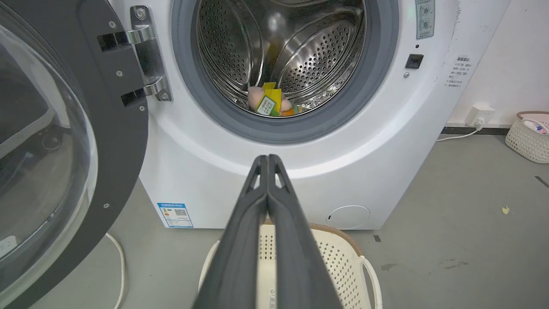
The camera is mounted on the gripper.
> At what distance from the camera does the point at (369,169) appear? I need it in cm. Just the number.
43.5
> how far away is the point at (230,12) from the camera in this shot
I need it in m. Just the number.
0.601
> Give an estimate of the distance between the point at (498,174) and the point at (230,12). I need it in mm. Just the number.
1178
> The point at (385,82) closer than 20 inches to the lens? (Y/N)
Y
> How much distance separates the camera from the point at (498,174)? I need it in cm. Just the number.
79.7
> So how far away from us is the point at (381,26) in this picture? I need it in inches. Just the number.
11.5
